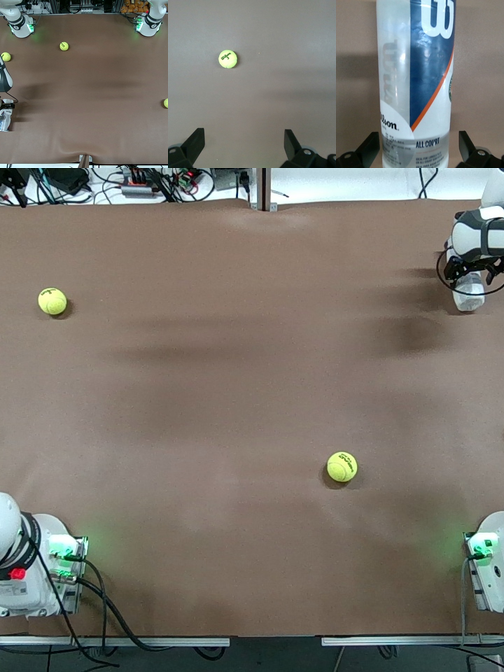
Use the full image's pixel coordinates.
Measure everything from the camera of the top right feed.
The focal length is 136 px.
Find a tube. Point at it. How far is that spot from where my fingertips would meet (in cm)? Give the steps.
Where the fingertips would meet: at (419, 133), depth ~ 16.4 cm
Tube: at (419, 140), depth ~ 11.5 cm
Ahead = object depth - fingertip depth = 11.5 - 16.4 = -4.9 cm
Right of the fingertips ~ 0.3 cm
Down from the fingertips ~ -1.2 cm
Straight-line distance = sqrt(ahead**2 + right**2 + down**2) = sqrt((-4.9)**2 + 0.3**2 + (-1.2)**2) = 5.1 cm
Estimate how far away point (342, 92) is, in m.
0.165
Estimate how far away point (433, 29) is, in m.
0.101
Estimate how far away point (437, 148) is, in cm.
12.2
